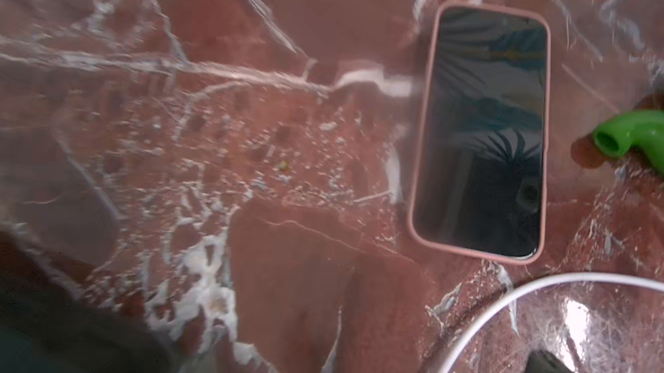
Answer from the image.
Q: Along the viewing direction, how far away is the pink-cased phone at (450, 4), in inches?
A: approximately 8.8 inches
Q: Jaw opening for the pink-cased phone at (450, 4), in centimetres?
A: approximately 7.5 centimetres
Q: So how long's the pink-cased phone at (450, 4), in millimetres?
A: approximately 153 millimetres
